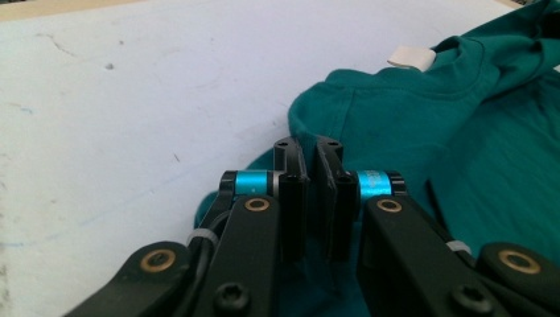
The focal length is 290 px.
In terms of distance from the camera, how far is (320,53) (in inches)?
10.12

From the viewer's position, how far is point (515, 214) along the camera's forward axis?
0.152 metres

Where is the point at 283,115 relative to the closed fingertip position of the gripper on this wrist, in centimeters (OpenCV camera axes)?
(-0.8, -3.5, 8.2)

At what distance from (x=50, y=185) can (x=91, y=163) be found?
20 mm

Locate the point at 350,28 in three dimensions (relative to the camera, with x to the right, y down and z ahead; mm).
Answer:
(76, -137, 302)

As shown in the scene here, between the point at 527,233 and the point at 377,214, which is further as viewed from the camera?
the point at 527,233

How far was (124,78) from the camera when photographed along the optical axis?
7.67 inches

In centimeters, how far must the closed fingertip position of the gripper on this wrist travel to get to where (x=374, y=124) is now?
5.9

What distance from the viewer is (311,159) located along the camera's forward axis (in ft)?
0.351

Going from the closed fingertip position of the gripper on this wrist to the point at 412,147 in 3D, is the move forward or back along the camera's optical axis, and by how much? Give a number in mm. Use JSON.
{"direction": "forward", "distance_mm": 35}

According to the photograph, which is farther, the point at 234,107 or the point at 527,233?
the point at 234,107

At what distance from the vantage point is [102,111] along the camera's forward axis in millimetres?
172

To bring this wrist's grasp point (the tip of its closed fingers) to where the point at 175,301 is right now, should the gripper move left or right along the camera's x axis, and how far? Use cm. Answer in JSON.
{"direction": "left", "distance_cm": 3.0}

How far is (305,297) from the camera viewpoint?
0.306 ft

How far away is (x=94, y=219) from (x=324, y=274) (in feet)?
0.348

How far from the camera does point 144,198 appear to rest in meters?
0.140

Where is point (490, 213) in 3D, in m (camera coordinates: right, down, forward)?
(0.112, 0.029, 0.150)

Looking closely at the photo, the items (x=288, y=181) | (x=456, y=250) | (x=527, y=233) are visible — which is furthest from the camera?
(x=527, y=233)

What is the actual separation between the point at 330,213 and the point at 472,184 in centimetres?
12.6

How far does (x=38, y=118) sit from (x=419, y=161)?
21.0 centimetres

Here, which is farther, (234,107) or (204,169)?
(234,107)

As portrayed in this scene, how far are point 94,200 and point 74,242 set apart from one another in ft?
0.069

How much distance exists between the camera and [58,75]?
0.187 meters

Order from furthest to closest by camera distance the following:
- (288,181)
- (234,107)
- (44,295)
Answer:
1. (234,107)
2. (44,295)
3. (288,181)

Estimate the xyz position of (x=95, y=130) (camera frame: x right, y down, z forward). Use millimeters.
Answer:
(-105, -16, 163)

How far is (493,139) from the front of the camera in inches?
7.76

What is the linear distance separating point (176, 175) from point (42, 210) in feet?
0.195
